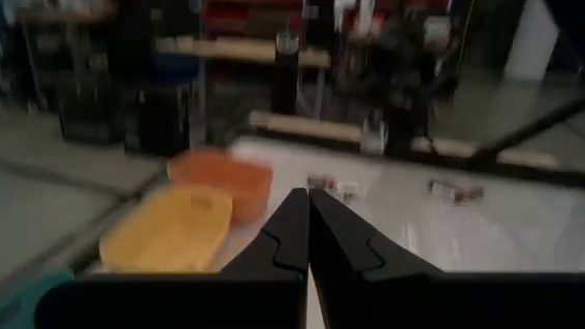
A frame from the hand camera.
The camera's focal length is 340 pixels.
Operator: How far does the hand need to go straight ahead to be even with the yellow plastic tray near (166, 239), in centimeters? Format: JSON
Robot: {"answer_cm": 27.9}
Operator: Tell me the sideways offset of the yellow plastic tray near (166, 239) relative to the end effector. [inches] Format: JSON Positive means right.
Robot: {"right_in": -6.2}
